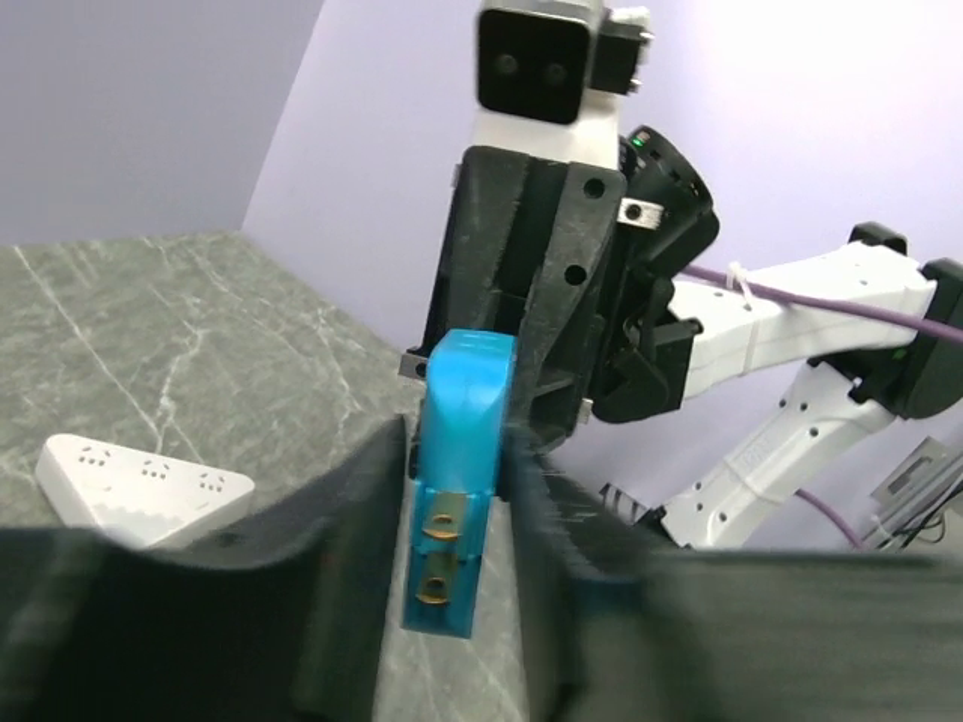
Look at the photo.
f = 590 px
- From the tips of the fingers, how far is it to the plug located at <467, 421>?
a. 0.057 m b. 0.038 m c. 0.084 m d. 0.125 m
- b.
